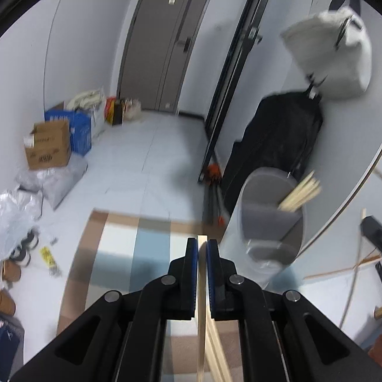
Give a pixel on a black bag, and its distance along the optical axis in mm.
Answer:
(277, 141), 409 mm

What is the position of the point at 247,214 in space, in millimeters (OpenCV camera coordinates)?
(73, 31, 228)

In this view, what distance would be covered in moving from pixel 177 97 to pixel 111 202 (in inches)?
72.34

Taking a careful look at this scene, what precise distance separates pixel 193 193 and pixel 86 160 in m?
0.806

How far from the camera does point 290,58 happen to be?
549 millimetres

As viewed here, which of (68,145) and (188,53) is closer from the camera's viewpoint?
(68,145)

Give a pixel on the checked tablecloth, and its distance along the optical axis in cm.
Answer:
(118, 258), 27.0 cm

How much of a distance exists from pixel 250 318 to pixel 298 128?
1.446 feet

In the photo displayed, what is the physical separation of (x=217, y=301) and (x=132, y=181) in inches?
43.13

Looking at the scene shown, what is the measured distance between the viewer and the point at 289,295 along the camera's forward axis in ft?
0.197

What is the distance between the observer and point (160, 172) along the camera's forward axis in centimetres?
122.4

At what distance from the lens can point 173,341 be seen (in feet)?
0.611

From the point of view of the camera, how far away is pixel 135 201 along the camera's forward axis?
37.90 inches

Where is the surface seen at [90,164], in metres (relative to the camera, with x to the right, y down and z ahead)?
(-0.702, -0.194, 1.115)

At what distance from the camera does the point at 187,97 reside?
7.186ft

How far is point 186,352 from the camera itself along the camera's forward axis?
0.176 m

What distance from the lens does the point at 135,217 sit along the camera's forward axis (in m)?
0.348

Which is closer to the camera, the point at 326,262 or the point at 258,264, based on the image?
the point at 258,264

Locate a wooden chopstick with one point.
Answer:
[201,294]

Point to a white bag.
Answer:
(333, 50)

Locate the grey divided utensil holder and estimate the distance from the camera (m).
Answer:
(268, 223), 0.240 m

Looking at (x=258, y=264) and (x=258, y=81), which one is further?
(x=258, y=81)
